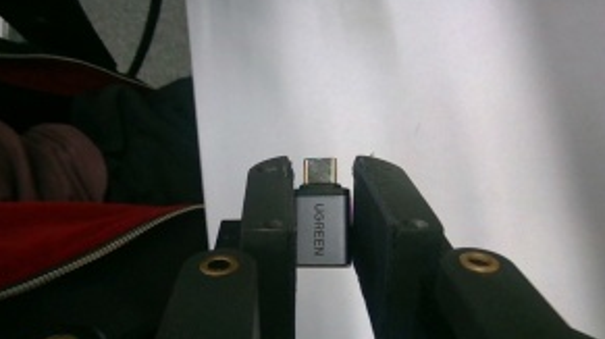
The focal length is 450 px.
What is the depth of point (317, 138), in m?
0.266
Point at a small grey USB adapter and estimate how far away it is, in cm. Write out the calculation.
Position in the image: (319, 196)
Opposite edges: (320, 158), (324, 264)
Size in the image = √((324 − 320)² + (264 − 158)²) = 106 px
True size ≈ 2.4 cm
Distance = focal length × true size ÷ size in the image = 450 × 2.4 ÷ 106 = 10.2 cm
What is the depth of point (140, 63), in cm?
49.8
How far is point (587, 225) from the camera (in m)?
0.220
